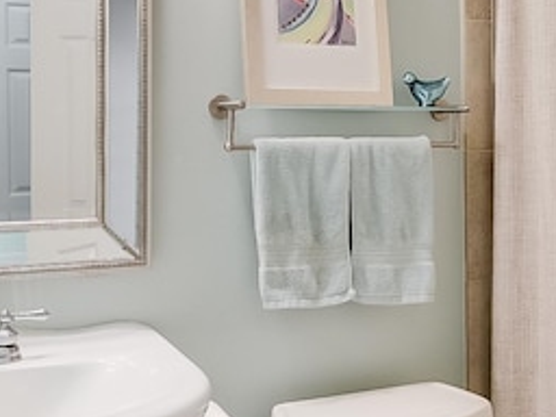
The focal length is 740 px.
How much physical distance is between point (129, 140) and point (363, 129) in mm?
518

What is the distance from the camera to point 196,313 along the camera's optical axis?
4.83ft

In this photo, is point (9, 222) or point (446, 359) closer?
point (9, 222)

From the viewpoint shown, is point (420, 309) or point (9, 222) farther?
point (420, 309)

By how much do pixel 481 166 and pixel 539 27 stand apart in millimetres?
348

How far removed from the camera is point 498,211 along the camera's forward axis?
65.3 inches

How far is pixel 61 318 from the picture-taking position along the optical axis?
4.51 ft

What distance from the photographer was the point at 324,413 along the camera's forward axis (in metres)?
1.45

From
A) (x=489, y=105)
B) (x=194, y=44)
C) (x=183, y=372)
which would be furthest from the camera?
(x=489, y=105)

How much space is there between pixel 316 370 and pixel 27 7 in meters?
0.92

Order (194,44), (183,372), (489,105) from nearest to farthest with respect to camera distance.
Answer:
(183,372)
(194,44)
(489,105)

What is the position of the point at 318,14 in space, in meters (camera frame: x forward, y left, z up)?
(1.53, -0.09, 0.41)

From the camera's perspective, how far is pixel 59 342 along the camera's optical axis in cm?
132

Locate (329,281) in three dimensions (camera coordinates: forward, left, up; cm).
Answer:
(151, -11, -15)

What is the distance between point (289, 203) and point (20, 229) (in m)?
0.50

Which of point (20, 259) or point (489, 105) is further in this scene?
point (489, 105)

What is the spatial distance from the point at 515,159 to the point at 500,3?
0.35 meters

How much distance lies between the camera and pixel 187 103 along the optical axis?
4.74 ft

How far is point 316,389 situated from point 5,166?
775mm

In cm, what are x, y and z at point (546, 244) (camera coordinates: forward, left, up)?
(155, -57, -7)

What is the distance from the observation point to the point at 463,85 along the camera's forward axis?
1.70 m

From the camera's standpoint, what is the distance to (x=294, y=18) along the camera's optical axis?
151cm

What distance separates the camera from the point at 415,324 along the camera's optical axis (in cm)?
168
